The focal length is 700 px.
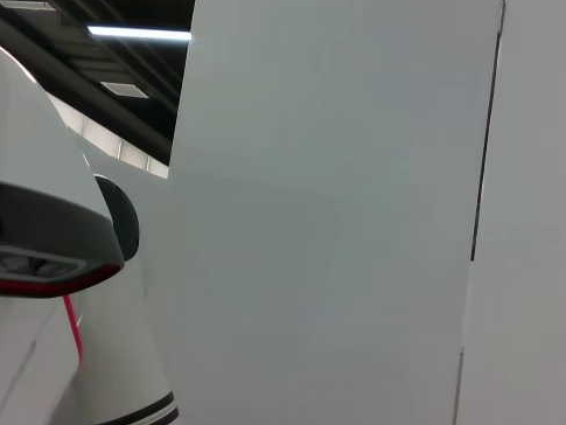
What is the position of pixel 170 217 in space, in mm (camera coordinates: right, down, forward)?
(-139, 7, 875)

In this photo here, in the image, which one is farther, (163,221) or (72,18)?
(72,18)

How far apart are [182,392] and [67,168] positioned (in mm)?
558

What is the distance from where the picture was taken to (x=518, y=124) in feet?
2.730

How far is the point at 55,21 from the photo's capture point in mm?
4433

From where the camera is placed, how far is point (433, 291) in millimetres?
819

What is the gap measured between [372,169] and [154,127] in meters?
5.092

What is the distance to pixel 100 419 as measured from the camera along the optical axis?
0.516m

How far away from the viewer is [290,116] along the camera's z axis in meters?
0.872

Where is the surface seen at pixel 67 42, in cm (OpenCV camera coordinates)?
(-143.9, -113.3, 469.9)

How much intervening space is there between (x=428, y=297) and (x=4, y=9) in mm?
4201

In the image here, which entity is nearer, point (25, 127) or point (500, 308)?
point (25, 127)

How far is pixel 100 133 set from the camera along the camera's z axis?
545.1cm

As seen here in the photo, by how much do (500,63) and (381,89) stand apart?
0.141 meters

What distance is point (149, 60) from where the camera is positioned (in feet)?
16.016

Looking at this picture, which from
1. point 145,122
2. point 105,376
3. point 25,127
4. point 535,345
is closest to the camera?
point 25,127

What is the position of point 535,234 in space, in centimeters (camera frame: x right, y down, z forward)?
(28.5, 2.4, 81.1)

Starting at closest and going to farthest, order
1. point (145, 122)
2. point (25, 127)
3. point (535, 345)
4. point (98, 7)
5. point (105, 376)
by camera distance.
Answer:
point (25, 127) < point (105, 376) < point (535, 345) < point (98, 7) < point (145, 122)

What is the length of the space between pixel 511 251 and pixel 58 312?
554mm

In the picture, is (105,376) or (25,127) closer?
(25,127)

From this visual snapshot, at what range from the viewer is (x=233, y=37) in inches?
35.31

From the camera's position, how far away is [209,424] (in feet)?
2.748

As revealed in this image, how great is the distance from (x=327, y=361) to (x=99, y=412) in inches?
14.30
